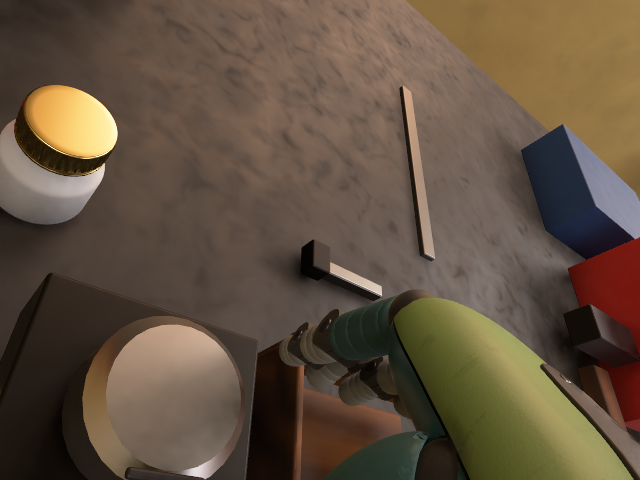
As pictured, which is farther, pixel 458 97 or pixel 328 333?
pixel 458 97

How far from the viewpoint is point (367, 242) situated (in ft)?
1.668

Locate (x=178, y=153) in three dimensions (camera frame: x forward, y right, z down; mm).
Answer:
(397, -113, -69)

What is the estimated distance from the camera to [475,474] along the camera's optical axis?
8.2cm

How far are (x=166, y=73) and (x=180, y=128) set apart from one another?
0.058m

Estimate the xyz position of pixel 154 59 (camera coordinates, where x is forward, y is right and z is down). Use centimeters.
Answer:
(42.7, -14.3, -15.5)

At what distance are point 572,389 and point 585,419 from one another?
0.012 meters

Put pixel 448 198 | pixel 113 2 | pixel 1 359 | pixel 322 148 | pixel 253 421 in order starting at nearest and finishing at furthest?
pixel 1 359
pixel 253 421
pixel 113 2
pixel 322 148
pixel 448 198

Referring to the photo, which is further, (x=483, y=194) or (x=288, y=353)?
(x=483, y=194)

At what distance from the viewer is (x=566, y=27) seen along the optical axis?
2008 mm

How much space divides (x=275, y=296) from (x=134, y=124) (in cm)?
17.2

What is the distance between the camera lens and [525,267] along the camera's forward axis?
73.9 centimetres

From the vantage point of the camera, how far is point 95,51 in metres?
0.389

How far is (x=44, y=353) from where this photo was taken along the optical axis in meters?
0.200

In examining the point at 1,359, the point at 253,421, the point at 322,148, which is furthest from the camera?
the point at 322,148

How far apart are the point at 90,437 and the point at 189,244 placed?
20.3 cm

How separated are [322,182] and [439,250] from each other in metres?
0.183

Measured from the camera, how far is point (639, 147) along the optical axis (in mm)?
2532

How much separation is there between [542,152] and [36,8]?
849mm

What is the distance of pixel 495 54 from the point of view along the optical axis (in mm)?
2112

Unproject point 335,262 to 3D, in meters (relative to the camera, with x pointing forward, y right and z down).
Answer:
(0.461, 0.014, 0.021)

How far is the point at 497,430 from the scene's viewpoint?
3.37 inches

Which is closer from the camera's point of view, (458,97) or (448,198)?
(448,198)
